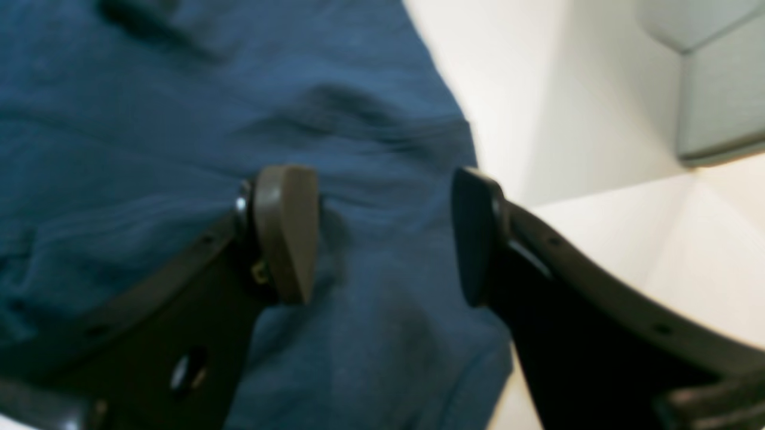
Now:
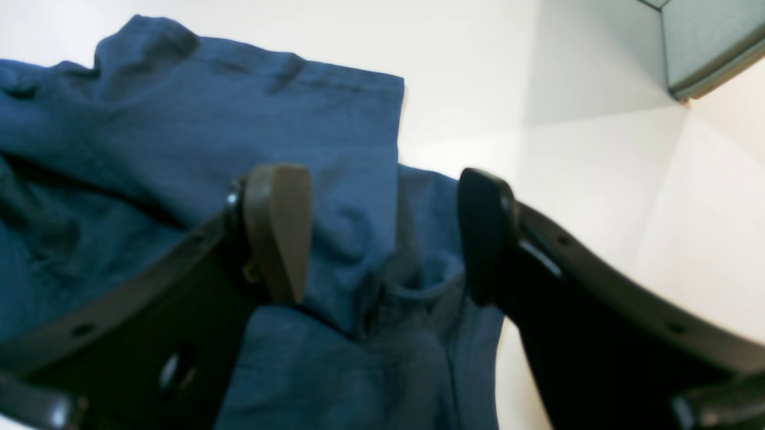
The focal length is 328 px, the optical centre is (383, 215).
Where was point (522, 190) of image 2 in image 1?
hidden
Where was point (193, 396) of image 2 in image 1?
on the gripper
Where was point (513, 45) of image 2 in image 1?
[519, 110]
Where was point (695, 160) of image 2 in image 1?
[694, 237]
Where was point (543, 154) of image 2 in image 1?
hidden
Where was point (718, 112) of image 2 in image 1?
[727, 179]
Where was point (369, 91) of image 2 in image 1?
[357, 178]
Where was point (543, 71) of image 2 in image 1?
[548, 141]
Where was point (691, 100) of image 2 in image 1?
[700, 168]
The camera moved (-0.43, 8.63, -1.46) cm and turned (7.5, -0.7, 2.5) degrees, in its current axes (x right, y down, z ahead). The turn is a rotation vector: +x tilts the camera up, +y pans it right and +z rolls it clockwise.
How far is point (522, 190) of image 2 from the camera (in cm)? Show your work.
Same point in image 1: hidden, so can't triangulate
Estimated depth ≈ 22.2 cm
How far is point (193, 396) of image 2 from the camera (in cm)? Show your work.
Same point in image 1: it moves with the camera, so can't triangulate
Estimated depth ≈ 6.9 cm
